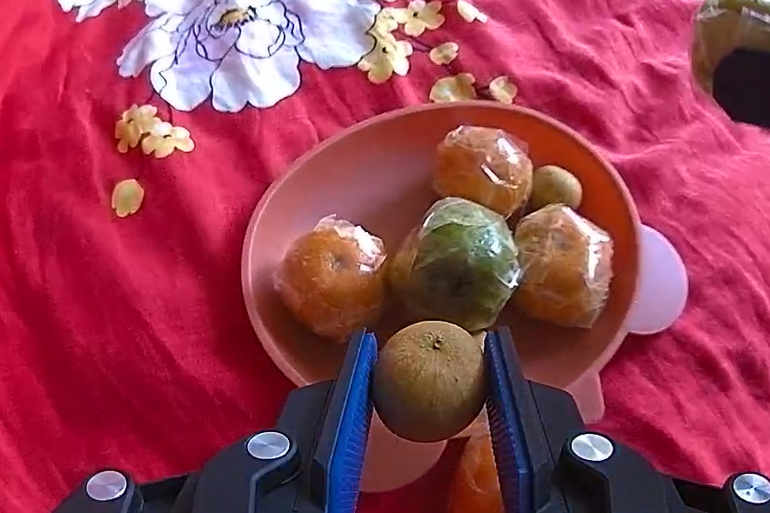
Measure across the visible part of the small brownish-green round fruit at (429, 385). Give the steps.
True span ≈ 2.6 cm
Edge pixels: (429, 320), (429, 443)
Span in the image = 443 − 320 = 123 px
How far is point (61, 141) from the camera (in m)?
0.221
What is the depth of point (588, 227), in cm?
19.4
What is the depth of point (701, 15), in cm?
11.7
